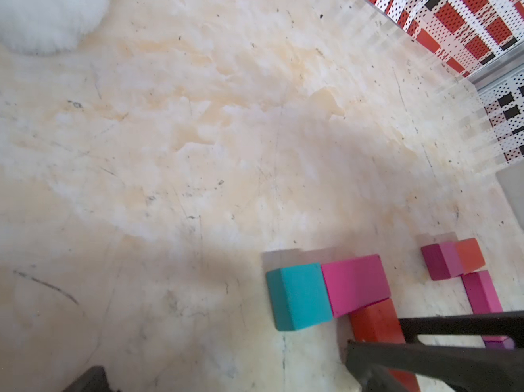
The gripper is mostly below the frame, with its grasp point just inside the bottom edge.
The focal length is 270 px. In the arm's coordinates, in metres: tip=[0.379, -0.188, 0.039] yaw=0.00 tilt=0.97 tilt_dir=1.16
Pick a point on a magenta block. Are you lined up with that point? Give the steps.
Magenta block: at (354, 278)
Going straight down, the gripper lands at: (200, 374)
Offset right in the picture ≈ 0.091 m
Offset up in the picture ≈ 0.047 m
Picture right, in the arm's axes = (cos(yaw), sin(yaw)) = (cos(0.00), sin(0.00)) = (1.000, 0.000)
Picture up, in the arm's axes = (-sin(yaw), cos(yaw)) = (0.000, 1.000)
Move = offset right × picture right + offset up × picture up = 0.091 × (1.000, 0.000) + 0.047 × (0.000, 1.000) = (0.091, 0.047) m
New position = tip + move = (0.379, -0.188) + (0.091, 0.047) = (0.470, -0.141) m
Distance to move = √(0.091² + 0.047²) = 0.102 m
Lined up (within 0.02 m)? 0.102 ≥ 0.02, so no
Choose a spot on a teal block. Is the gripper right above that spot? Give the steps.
Teal block: at (298, 294)
Going straight down, the gripper lands at: (200, 374)
Offset right in the picture ≈ 0.045 m
Offset up in the picture ≈ 0.034 m
Picture right, in the arm's axes = (cos(yaw), sin(yaw)) = (cos(0.00), sin(0.00)) = (1.000, 0.000)
Picture up, in the arm's axes = (-sin(yaw), cos(yaw)) = (0.000, 1.000)
Move = offset right × picture right + offset up × picture up = 0.045 × (1.000, 0.000) + 0.034 × (0.000, 1.000) = (0.045, 0.034) m
New position = tip + move = (0.379, -0.188) + (0.045, 0.034) = (0.424, -0.154) m
Distance to move = √(0.045² + 0.034²) = 0.056 m
Lined up (within 0.02 m)? 0.056 ≥ 0.02, so no
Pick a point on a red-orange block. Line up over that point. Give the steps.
Red-orange block: at (467, 247)
Going straight down, the gripper lands at: (200, 374)
Offset right in the picture ≈ 0.271 m
Offset up in the picture ≈ 0.095 m
Picture right, in the arm's axes = (cos(yaw), sin(yaw)) = (cos(0.00), sin(0.00)) = (1.000, 0.000)
Picture up, in the arm's axes = (-sin(yaw), cos(yaw)) = (0.000, 1.000)
Move = offset right × picture right + offset up × picture up = 0.271 × (1.000, 0.000) + 0.095 × (0.000, 1.000) = (0.271, 0.095) m
New position = tip + move = (0.379, -0.188) + (0.271, 0.095) = (0.650, -0.093) m
Distance to move = √(0.271² + 0.095²) = 0.287 m
Already lined up (within 0.02 m)? 0.287 ≥ 0.02, so no
